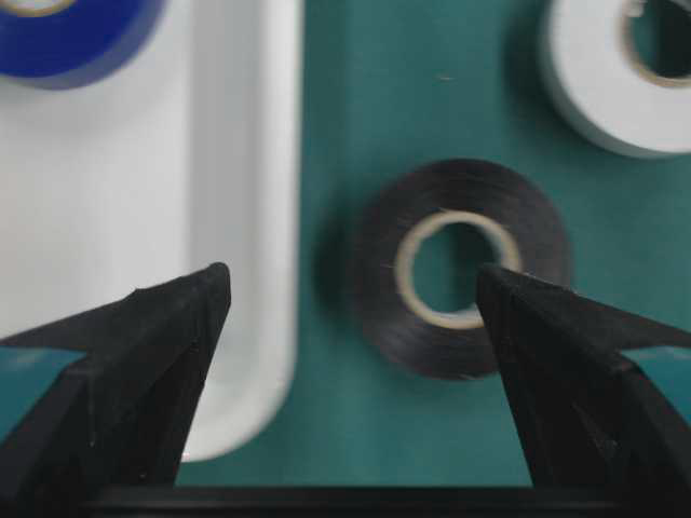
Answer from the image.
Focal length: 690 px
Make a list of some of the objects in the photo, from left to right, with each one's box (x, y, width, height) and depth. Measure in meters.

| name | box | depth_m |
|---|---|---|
| blue tape roll | [0, 0, 165, 88] | 0.213 |
| white plastic tray | [0, 0, 301, 460] | 0.232 |
| black tape roll | [355, 160, 215, 219] | 0.212 |
| white tape roll | [541, 0, 150, 158] | 0.210 |

